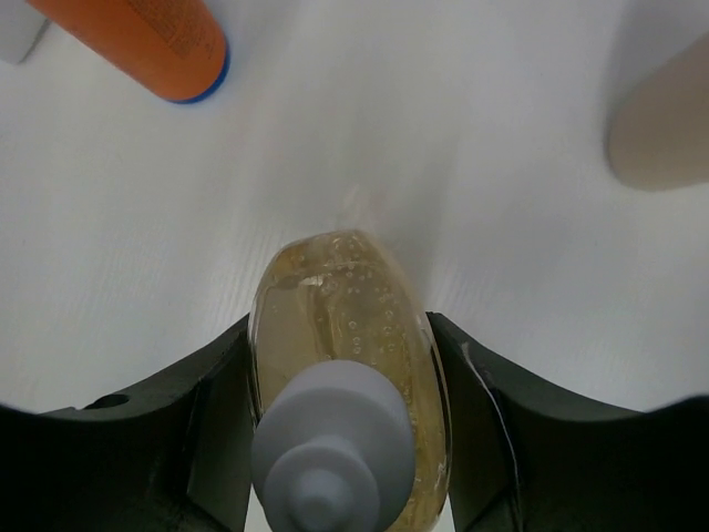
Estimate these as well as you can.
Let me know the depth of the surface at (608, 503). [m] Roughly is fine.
0.05 m
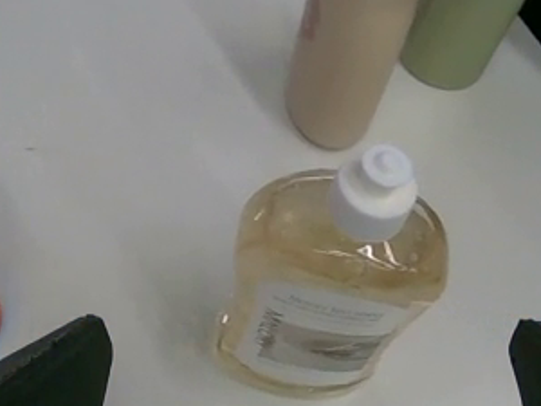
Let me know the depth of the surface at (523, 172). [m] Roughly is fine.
0.50 m
